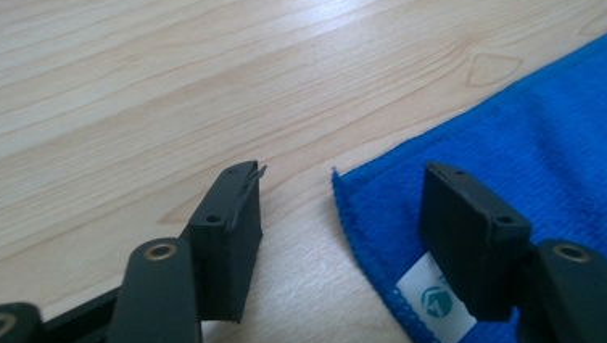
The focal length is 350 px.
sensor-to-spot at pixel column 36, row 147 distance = 119 millimetres
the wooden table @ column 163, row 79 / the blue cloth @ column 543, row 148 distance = 145 millimetres
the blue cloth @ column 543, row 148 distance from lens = 127 millimetres
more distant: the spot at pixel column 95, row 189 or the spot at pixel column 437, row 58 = The spot at pixel column 437, row 58
